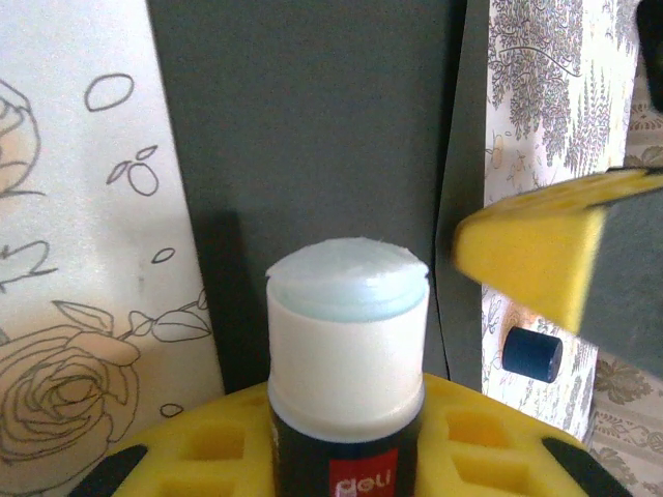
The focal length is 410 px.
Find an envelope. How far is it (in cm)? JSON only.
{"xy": [322, 124], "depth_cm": 9.6}
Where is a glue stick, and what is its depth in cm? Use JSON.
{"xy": [347, 343], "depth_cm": 5.0}
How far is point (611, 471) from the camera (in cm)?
57.5
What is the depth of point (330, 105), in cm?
9.7
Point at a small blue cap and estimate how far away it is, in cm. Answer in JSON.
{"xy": [534, 355], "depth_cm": 21.4}
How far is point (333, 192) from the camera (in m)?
0.10
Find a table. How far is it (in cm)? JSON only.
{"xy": [73, 207], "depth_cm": 6.0}
